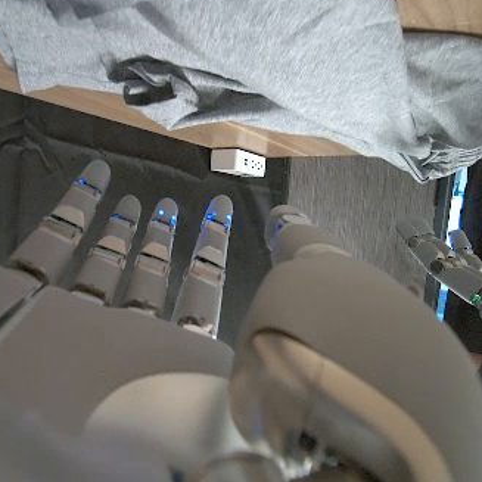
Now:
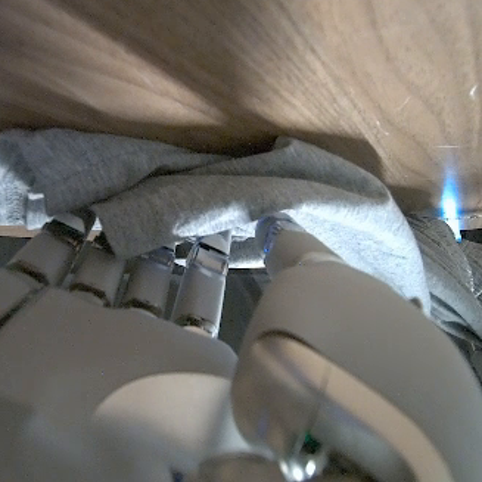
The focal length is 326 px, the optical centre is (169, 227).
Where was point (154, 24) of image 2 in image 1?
out of view
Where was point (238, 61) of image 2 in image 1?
out of view
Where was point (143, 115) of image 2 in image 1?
out of view
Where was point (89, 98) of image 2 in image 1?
out of view
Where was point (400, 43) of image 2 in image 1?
out of view
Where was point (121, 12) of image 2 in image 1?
out of view
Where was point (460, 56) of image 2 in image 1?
out of view
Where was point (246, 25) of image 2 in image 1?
out of view
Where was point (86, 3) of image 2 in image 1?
out of view
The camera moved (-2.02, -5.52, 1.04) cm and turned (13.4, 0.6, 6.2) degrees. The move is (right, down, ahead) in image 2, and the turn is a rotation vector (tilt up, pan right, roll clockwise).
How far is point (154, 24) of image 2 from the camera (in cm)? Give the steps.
In image 1: out of view, so can't triangulate
Depth by eye ≈ 7.8 cm
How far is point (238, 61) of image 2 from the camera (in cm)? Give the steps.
In image 1: out of view, so can't triangulate
Depth by eye ≈ 9.3 cm
